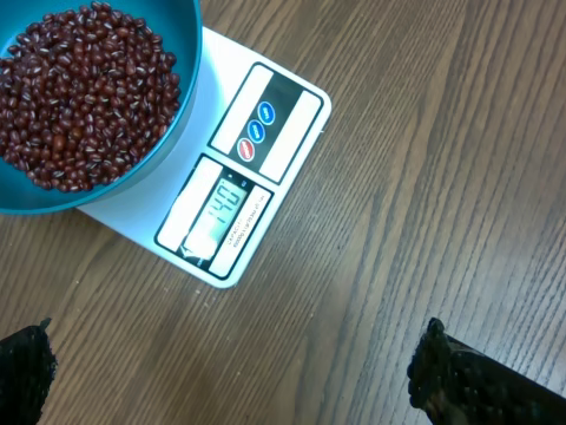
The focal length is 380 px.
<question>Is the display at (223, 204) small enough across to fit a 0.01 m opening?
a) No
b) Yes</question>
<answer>a)</answer>
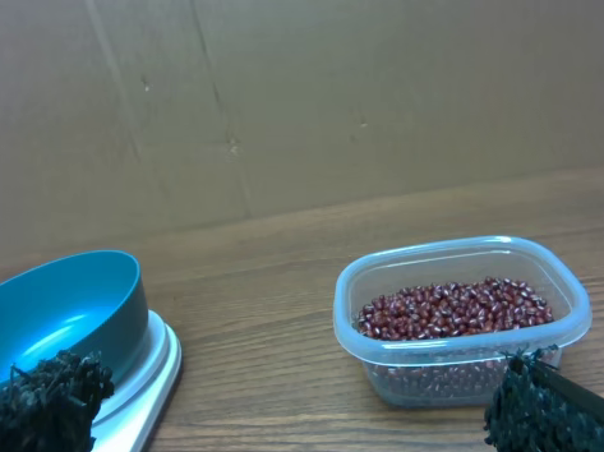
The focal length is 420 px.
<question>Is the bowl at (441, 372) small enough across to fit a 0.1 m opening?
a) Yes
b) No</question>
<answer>b)</answer>
